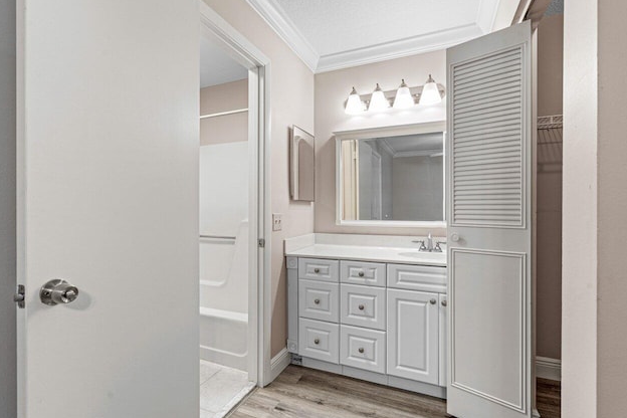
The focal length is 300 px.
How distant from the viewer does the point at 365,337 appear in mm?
2019

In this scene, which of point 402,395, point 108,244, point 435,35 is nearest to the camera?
point 108,244

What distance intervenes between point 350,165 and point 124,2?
1940mm

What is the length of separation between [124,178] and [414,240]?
2045mm

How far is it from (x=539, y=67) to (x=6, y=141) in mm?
2877

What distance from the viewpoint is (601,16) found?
712 mm

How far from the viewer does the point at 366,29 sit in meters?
2.22

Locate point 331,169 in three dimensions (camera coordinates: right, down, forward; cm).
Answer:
(16, -36, 273)

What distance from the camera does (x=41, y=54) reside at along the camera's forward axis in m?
0.78

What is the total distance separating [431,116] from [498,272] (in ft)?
4.40

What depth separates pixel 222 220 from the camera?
285 cm

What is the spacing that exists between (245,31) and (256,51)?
0.41 ft

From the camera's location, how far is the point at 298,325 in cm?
221

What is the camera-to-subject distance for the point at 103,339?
937 mm

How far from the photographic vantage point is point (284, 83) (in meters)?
2.27

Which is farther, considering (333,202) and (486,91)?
(333,202)

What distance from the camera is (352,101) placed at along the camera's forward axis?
99.2 inches

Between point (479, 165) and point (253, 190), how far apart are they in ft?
4.39

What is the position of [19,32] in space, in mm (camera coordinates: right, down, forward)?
(-734, -440, 756)

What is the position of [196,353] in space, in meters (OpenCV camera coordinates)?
(-0.51, 0.63, 1.32)

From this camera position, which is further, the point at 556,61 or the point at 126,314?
the point at 556,61

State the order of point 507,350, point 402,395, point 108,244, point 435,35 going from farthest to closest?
point 435,35 → point 402,395 → point 507,350 → point 108,244

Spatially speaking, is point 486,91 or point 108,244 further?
point 486,91
